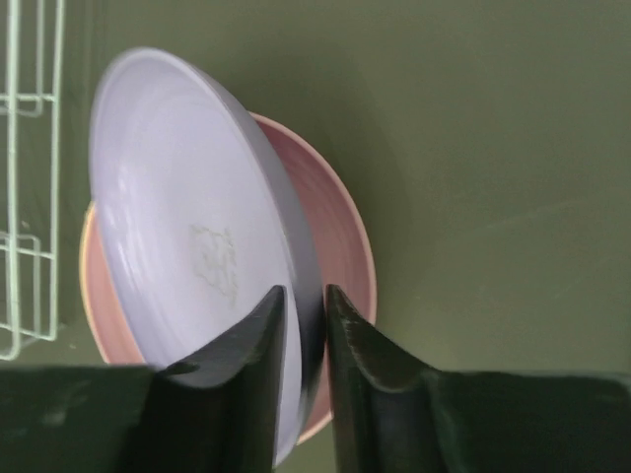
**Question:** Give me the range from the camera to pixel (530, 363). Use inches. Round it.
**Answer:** About 8 in from the camera.

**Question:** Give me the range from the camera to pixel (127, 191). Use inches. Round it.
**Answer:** About 8 in from the camera.

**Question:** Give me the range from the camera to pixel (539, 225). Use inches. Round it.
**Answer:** About 8 in from the camera.

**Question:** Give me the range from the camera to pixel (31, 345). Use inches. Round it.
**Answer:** About 13 in from the camera.

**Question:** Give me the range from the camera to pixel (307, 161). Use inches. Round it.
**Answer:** About 8 in from the camera.

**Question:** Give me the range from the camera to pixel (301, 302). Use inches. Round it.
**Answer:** About 5 in from the camera.

